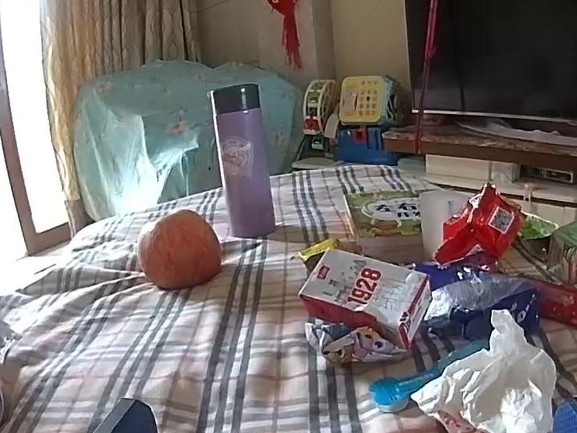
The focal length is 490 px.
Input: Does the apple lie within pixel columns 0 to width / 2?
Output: yes
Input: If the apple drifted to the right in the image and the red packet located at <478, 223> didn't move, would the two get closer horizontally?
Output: yes
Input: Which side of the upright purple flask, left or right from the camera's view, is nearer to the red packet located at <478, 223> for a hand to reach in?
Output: right
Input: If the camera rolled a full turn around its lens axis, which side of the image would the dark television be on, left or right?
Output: right
